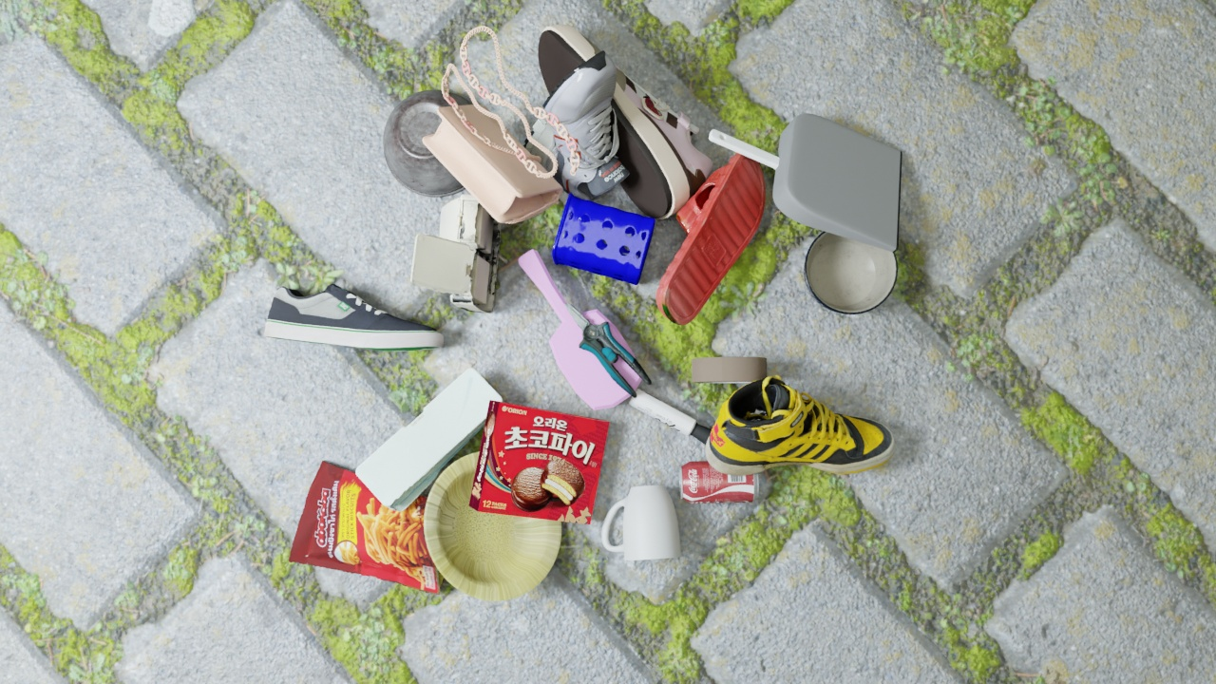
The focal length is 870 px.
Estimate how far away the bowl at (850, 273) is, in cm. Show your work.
Opposite edges: (804, 273), (896, 273)
Actual size across the line of sight: about 11.9 cm
Size in the image = 896 - 804 = 92 px
Distance = focal length * actual size / size in the image = 870 * 11.9 / 92 = 112.5 cm
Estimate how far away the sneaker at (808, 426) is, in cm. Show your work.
Opposite edges: (708, 439), (893, 439)
Actual size across the line of sight: about 22.5 cm
Size in the image = 893 - 708 = 185 px
Distance = focal length * actual size / size in the image = 870 * 22.5 / 185 = 105.8 cm
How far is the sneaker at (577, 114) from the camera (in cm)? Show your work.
Opposite edges: (578, 65), (593, 198)
Actual size across the line of sight: about 16.4 cm
Size in the image = sqrt((593 - 578)^2 + (198 - 65)^2) = 134 px
Distance = focal length * actual size / size in the image = 870 * 16.4 / 134 = 106.5 cm
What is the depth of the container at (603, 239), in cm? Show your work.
Opposite edges: (558, 228), (647, 253)
Actual size across the line of sight: about 11.9 cm
Size in the image = sqrt((647 - 558)^2 + (253 - 228)^2) = 92 px
Distance = focal length * actual size / size in the image = 870 * 11.9 / 92 = 112.5 cm
